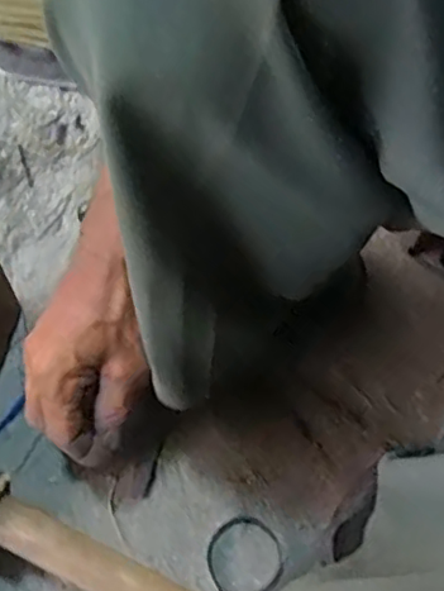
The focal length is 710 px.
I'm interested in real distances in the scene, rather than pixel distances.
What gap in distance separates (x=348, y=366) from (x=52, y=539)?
0.945ft

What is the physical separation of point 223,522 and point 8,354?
0.774 ft

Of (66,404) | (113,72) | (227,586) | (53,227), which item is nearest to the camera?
(113,72)

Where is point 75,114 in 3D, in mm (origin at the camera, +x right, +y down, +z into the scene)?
(-152, -187, 728)

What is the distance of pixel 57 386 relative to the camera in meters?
0.410

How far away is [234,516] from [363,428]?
5.14 inches

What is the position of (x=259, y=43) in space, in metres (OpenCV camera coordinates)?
(0.009, -0.058, 0.168)

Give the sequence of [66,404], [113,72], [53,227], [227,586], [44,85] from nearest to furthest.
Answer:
[113,72] < [66,404] < [227,586] < [53,227] < [44,85]

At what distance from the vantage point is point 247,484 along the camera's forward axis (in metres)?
0.562

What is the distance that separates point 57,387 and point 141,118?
0.242 meters

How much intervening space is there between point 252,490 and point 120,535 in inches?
4.33

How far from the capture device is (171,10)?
0.166 m

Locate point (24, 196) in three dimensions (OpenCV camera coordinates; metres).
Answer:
(-0.193, -0.097, 0.683)

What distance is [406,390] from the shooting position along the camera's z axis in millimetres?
597

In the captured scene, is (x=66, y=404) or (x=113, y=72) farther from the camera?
(x=66, y=404)

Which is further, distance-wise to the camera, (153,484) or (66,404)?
(153,484)

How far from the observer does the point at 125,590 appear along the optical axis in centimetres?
42.9

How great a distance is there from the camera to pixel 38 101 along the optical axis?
0.734m

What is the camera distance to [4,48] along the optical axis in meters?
0.757

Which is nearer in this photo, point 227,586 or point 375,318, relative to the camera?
point 227,586

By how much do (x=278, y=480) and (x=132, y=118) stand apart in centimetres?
41.8

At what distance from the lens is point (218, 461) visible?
566mm

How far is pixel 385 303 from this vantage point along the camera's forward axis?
2.012ft
